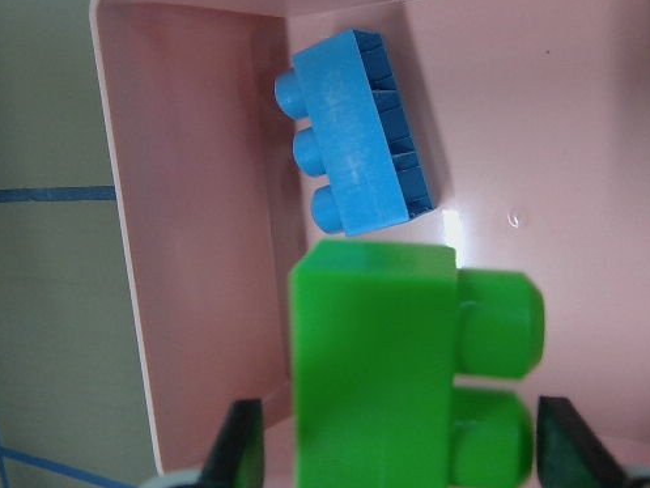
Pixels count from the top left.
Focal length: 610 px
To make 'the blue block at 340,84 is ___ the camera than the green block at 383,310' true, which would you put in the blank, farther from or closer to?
farther from
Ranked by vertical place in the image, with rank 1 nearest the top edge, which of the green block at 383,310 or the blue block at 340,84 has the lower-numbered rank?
the blue block
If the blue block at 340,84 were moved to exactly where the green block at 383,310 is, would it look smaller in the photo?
no
